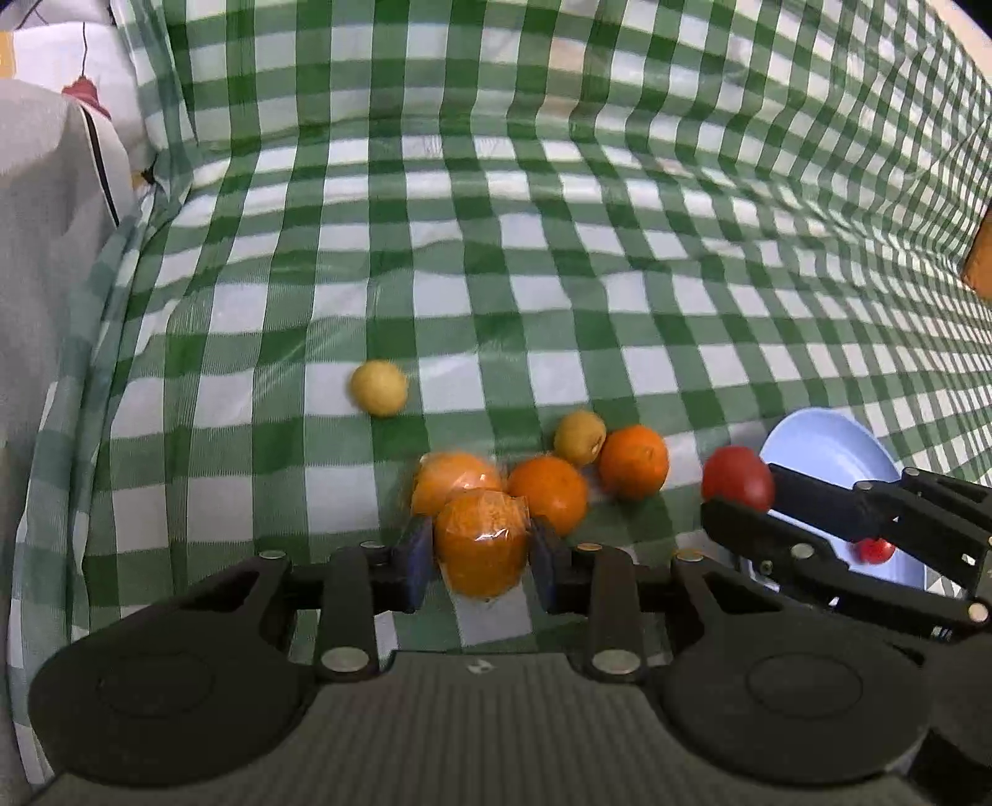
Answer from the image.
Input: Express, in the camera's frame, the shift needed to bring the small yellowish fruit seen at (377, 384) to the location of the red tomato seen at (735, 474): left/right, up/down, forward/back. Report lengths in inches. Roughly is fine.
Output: Right by 6 inches, then down by 1 inch, then back by 2 inches.
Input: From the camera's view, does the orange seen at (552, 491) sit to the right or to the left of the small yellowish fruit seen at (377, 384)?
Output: Right.
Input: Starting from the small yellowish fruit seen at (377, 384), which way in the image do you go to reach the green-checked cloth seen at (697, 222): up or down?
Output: Up.
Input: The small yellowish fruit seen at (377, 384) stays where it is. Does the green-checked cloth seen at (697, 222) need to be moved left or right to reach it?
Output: Left.
